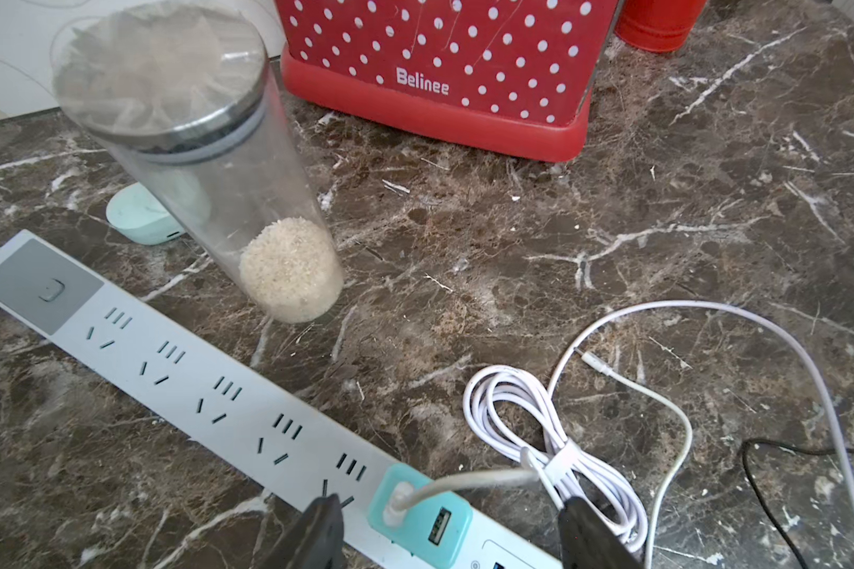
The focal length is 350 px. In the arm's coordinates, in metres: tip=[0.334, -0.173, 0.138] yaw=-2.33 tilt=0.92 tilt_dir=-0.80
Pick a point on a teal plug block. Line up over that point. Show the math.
Teal plug block: pixel (422, 530)
Going straight down, the gripper lands at: (441, 509)
Gap right in the image ≈ -0.008 m
Gap up in the image ≈ -0.008 m
Image right, in the arm's axes = (cos(yaw), sin(yaw)) = (cos(-2.33), sin(-2.33)) = (-0.688, -0.725)
Image up, in the arm's axes = (-sin(yaw), cos(yaw)) = (0.725, -0.688)
Move = gap right × image right + gap up × image up = -0.008 × (-0.688, -0.725) + (-0.008) × (0.725, -0.688) = (0.000, 0.011) m
New position = tip + move = (0.334, -0.173) + (0.000, 0.011) = (0.334, -0.162) m
Length of the move = √(0.000² + 0.011²) = 0.011 m
Already lined up (within 0.02 m)? 0.011 < 0.02, so yes
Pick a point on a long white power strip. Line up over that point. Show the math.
Long white power strip: pixel (209, 383)
Going straight down, the gripper lands at: (441, 509)
Gap right in the image ≈ -0.133 m
Gap up in the image ≈ 0.060 m
Image right, in the arm's axes = (cos(yaw), sin(yaw)) = (cos(-2.33), sin(-2.33)) = (-0.688, -0.725)
Image up, in the arm's axes = (-sin(yaw), cos(yaw)) = (0.725, -0.688)
Move = gap right × image right + gap up × image up = -0.133 × (-0.688, -0.725) + 0.060 × (0.725, -0.688) = (0.135, 0.055) m
New position = tip + move = (0.334, -0.173) + (0.135, 0.055) = (0.469, -0.118) m
Length of the move = √(0.135² + 0.055²) = 0.146 m
Already lined up (within 0.02 m)? 0.146 ≥ 0.02, so no
